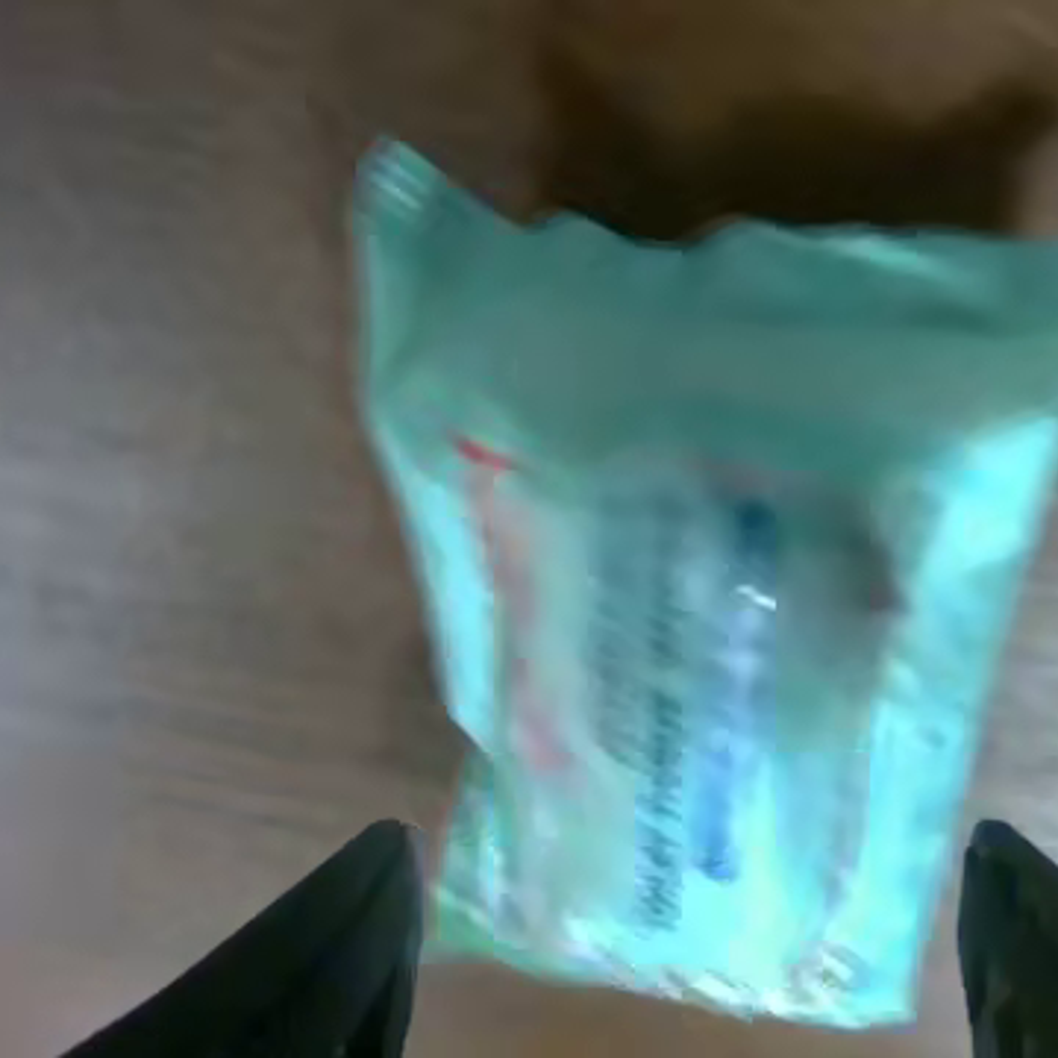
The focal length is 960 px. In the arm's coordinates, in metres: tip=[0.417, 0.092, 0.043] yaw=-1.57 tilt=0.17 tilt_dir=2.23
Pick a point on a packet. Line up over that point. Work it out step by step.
Packet: at (727, 648)
Where the gripper would land: (683, 806)
Error right in the image ~ 0.004 m
Error up in the image ~ 0.020 m
Image right, in the arm's axes = (cos(yaw), sin(yaw)) = (cos(-1.57), sin(-1.57)) = (0.001, -1.000)
Image up, in the arm's axes = (-sin(yaw), cos(yaw)) = (1.000, 0.001)
Move = error right * image right + error up * image up = 0.004 * (0.001, -1.000) + 0.020 * (1.000, 0.001) = (0.020, -0.004) m
Target = tip + move = (0.417, 0.092) + (0.020, -0.004) = (0.437, 0.088) m
Length of the move = sqrt(0.020**2 + (-0.004)**2) = 0.02040 m
Already lined up (within 0.02 m)? 0.02040 >= 0.02, so no
